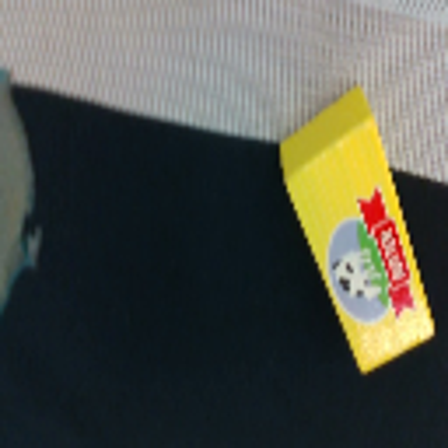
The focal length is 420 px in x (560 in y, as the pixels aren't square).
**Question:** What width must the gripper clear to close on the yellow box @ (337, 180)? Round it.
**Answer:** Close to 3 cm.

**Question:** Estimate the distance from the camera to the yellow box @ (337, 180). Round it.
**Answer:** That's 16 cm.

